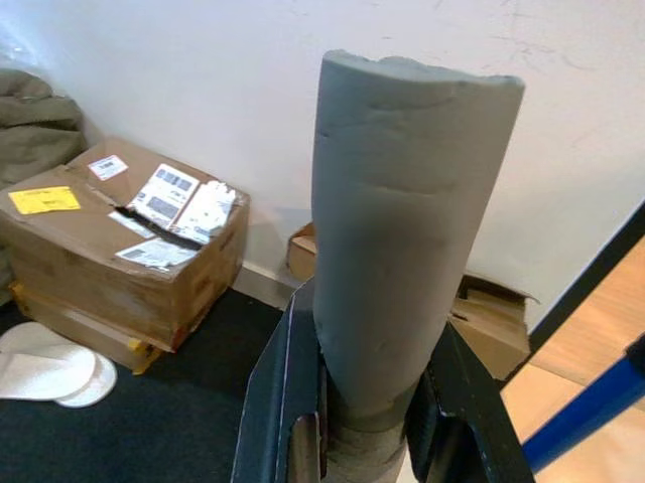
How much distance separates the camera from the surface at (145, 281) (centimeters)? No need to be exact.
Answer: Roughly 68 cm from the viewpoint.
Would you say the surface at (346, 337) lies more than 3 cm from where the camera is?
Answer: yes
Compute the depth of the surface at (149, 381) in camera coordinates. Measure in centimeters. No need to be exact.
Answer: Around 83 cm.
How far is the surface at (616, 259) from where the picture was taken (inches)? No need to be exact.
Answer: Its depth is about 27 in.
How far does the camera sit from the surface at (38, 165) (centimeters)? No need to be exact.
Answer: Approximately 82 cm.
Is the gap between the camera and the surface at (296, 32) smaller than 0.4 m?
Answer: no
